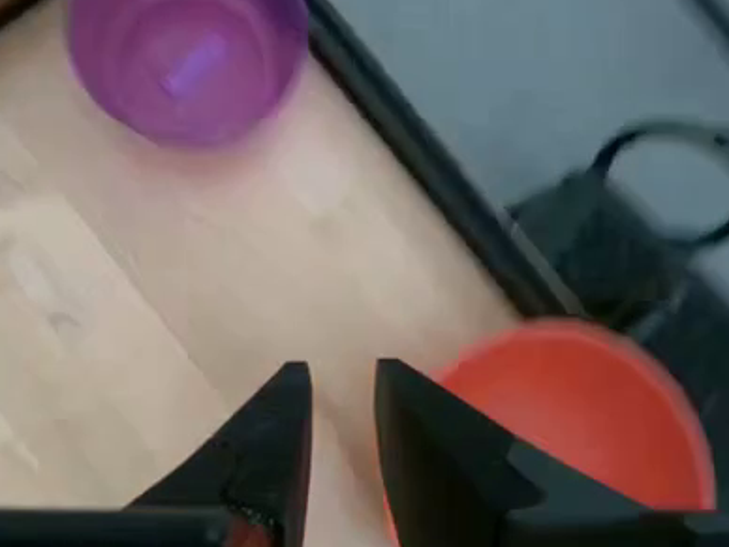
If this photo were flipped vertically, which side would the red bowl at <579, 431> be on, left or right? right
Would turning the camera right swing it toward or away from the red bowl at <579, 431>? toward
